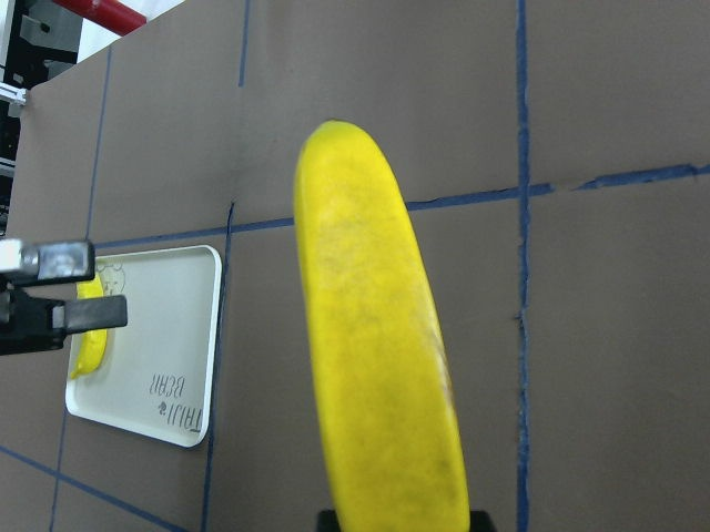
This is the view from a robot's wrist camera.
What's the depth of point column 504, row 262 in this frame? 45.7 centimeters
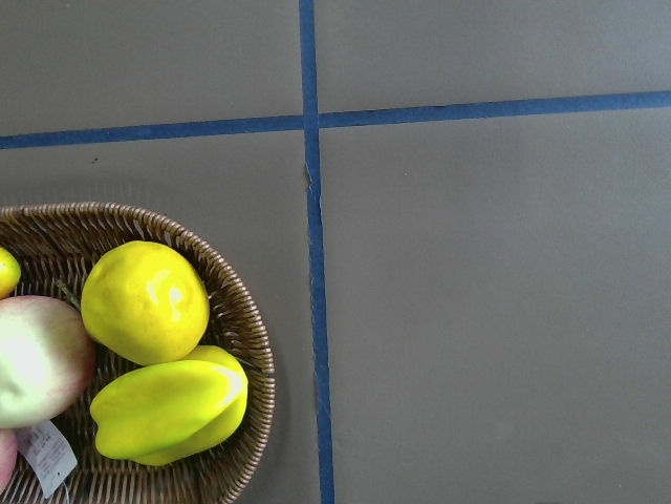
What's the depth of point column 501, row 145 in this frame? 32.7 centimeters
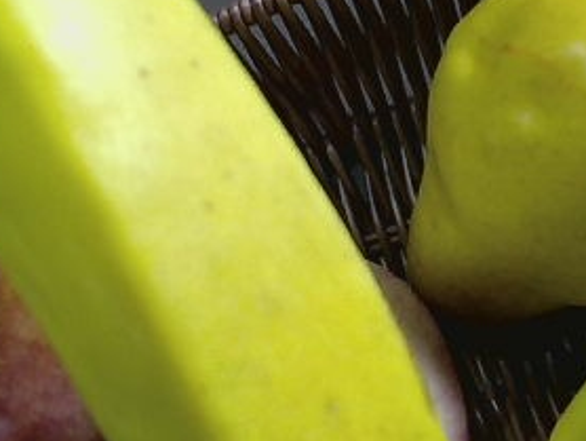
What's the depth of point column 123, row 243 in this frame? 9.7 centimeters
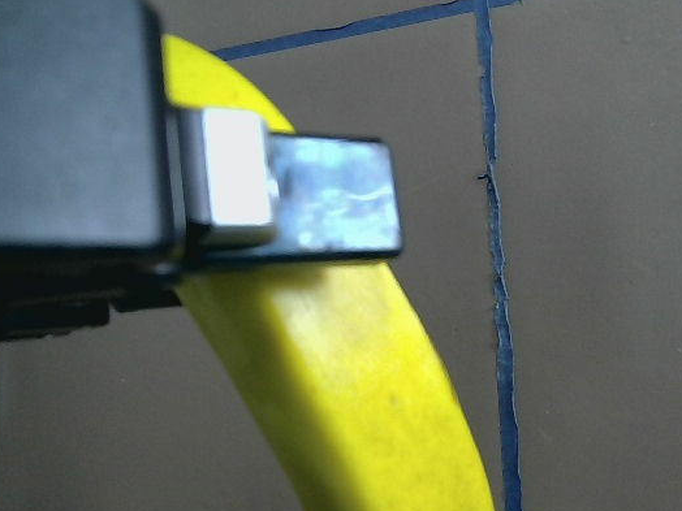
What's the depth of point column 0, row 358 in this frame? 48.0 centimeters
